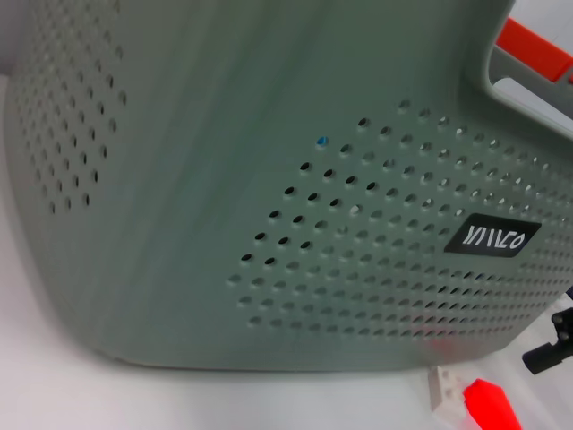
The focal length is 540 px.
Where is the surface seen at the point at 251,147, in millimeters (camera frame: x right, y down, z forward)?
(-9, -21, 162)

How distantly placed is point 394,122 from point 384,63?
2.3 centimetres

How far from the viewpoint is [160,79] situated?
159 millimetres

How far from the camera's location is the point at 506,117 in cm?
19.0

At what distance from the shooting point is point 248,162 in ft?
0.541

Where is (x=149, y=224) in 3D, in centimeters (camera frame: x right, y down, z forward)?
(-4.2, 0.2, 17.5)

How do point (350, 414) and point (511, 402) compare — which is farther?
point (511, 402)

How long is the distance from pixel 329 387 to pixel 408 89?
16.3 centimetres

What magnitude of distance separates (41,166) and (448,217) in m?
0.168

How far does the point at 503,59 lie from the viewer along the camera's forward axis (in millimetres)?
447

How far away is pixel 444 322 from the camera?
0.286m

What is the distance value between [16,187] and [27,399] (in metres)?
0.111

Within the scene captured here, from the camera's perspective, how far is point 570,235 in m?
0.287

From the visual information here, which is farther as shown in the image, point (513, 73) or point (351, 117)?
point (513, 73)

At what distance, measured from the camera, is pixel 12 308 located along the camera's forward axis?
8.48 inches

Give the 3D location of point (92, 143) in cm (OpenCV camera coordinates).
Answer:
(-6.5, -2.6, 18.9)

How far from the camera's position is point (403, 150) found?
18.6 cm

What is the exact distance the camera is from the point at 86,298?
20.0cm

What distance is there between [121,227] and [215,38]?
7.1cm

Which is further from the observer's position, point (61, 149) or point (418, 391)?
point (418, 391)

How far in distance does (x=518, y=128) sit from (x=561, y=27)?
466mm

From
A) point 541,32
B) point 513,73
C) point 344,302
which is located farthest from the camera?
point 541,32

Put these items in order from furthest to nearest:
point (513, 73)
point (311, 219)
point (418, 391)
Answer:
point (513, 73) → point (418, 391) → point (311, 219)
